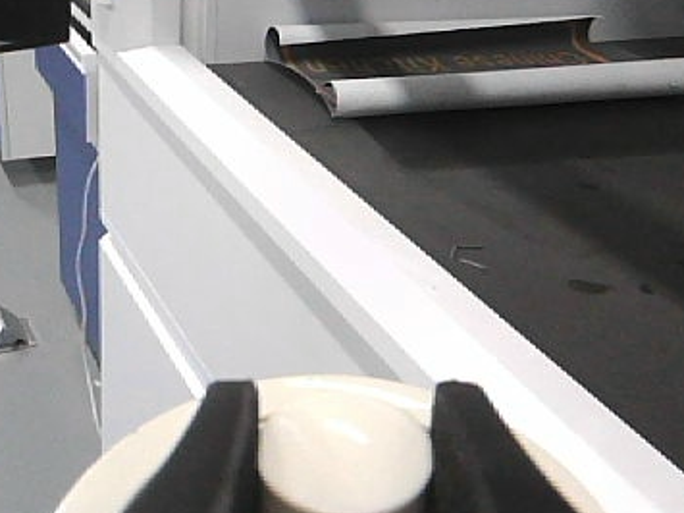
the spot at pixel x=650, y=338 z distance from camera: 55.0 cm
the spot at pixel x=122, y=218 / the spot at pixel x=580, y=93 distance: 48.8 cm
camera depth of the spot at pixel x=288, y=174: 66.7 cm
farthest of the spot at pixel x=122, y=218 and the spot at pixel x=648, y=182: The spot at pixel x=122, y=218
